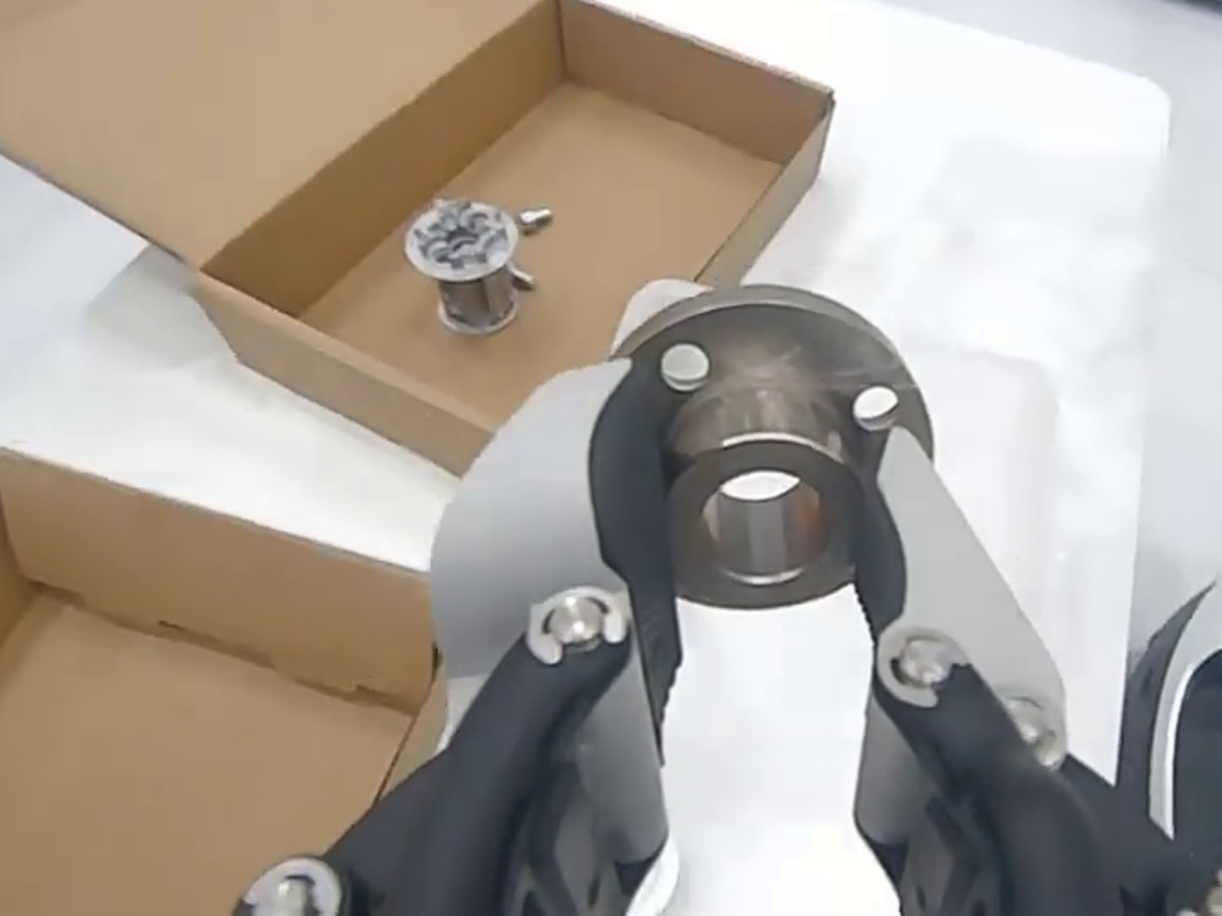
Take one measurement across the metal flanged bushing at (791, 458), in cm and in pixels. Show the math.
Physical size ≈ 4.9 cm
Opposite edges: (748, 286), (826, 593)
Size in pixels = √((826 − 748)² + (593 − 286)²) = 317 px
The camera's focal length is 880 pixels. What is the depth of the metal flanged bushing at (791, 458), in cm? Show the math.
Distance = focal length × physical size ÷ size in pixels = 880 × 4.9 ÷ 317 = 13.6 cm
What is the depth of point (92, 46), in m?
0.47
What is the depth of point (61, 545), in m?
0.38
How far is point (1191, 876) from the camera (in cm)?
7.5
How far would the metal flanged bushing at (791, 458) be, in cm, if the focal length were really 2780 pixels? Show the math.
Distance = focal length × physical size ÷ size in pixels = 2780 × 4.9 ÷ 317 = 43.0 cm
